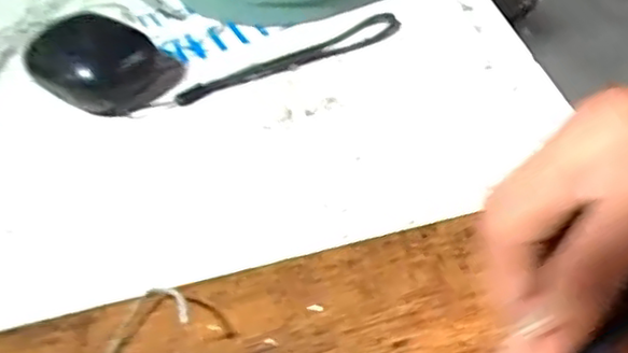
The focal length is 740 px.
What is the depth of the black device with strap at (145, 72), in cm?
37.3
